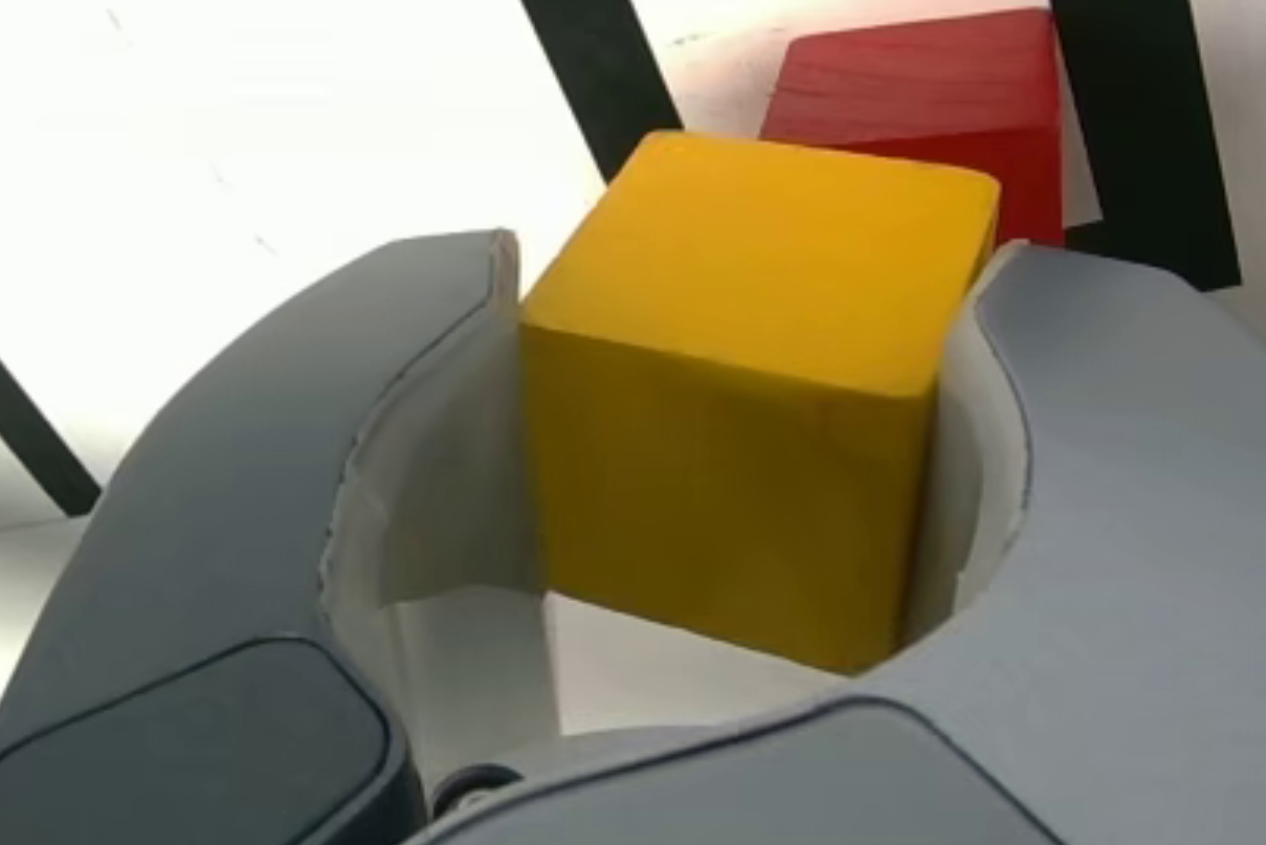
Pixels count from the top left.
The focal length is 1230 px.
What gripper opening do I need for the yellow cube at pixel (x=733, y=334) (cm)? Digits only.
3.5
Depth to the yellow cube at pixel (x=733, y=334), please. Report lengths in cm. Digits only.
10.4
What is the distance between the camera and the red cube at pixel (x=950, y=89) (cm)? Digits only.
17.1
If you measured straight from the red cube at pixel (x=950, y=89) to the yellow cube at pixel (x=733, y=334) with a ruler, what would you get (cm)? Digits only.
8.7
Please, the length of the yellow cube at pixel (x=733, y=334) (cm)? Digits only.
4.9
